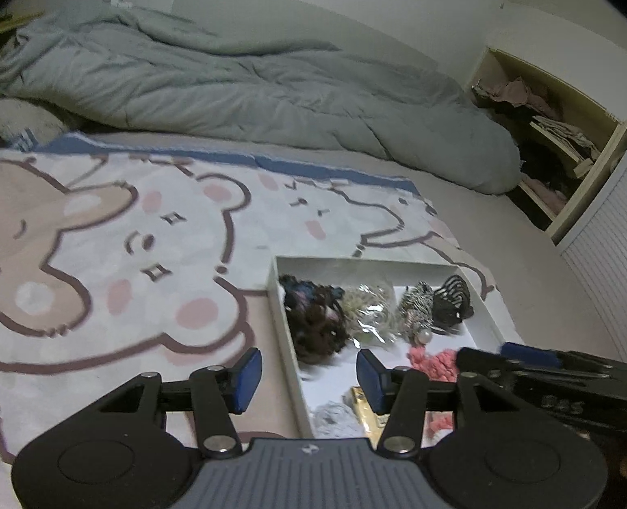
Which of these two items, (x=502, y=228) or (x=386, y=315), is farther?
(x=502, y=228)

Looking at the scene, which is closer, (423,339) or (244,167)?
(423,339)

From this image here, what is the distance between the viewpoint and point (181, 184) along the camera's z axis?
1.478 ft

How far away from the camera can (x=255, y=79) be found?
0.758m

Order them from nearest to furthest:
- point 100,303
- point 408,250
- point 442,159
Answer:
point 100,303 → point 408,250 → point 442,159

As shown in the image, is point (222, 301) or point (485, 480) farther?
point (222, 301)

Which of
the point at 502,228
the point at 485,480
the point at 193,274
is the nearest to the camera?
the point at 485,480

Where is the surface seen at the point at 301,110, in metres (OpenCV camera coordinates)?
(-0.030, -0.373, 0.720)

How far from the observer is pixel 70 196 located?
35.8cm

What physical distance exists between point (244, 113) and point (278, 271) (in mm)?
484

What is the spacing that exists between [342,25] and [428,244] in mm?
997

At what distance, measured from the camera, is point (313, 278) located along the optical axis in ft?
1.255

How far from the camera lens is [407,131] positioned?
33.53 inches

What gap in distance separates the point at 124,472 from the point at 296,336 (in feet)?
0.831

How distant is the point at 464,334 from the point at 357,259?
215mm

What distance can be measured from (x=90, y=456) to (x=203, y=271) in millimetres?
325

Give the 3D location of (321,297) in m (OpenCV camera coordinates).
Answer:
(0.008, 0.044, 0.306)

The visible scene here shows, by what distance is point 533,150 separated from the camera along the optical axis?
3.764ft

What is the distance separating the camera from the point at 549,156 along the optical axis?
1.092m

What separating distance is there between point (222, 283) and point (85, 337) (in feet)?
0.574

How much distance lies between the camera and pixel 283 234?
1.487 feet

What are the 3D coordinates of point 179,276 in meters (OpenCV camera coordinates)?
(-0.158, 0.024, 0.334)

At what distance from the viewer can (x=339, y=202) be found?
566 mm
